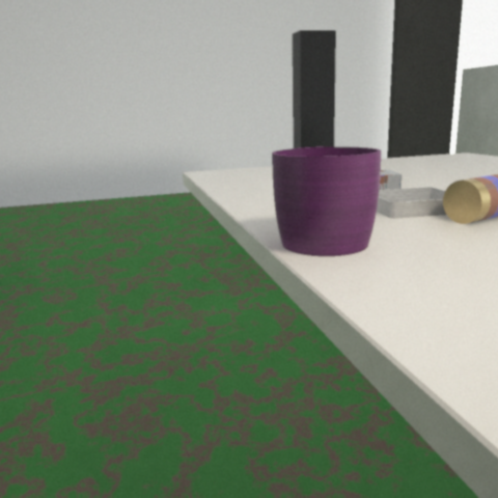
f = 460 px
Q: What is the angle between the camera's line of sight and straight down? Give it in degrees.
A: 73 degrees
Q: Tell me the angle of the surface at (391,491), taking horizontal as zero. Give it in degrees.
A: 0 degrees
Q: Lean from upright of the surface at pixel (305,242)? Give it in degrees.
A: 11 degrees
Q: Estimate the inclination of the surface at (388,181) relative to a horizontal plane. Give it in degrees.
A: 89 degrees
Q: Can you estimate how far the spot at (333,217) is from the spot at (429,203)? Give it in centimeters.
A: 21.2 cm
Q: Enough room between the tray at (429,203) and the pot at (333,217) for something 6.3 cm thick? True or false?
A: True
